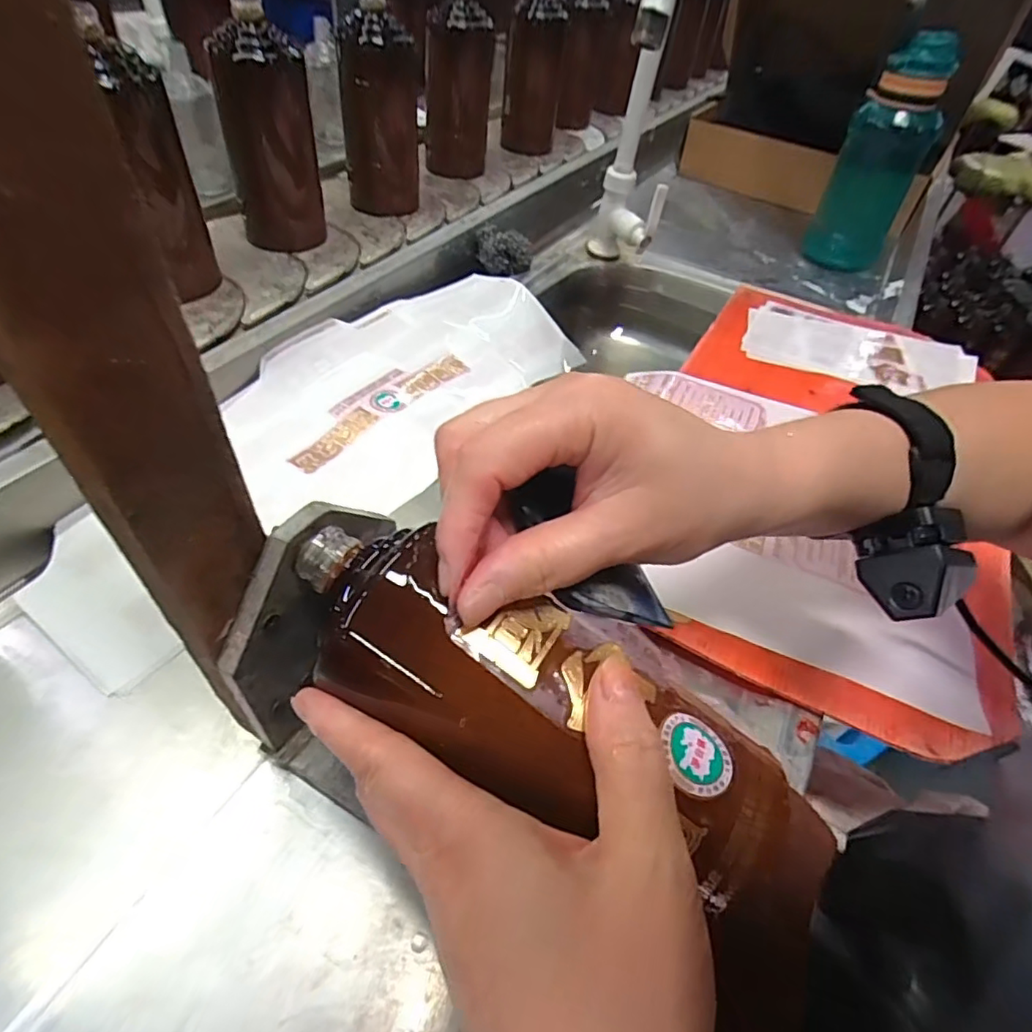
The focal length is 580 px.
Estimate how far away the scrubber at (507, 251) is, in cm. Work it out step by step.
Opposite edges: (474, 251), (532, 251)
Physical span ≈ 6.6 cm
Span in pixels = 532 - 474 = 58 px
Distance = focal length · physical span / span in pixels = 580 · 6.6 / 58 = 66.0 cm
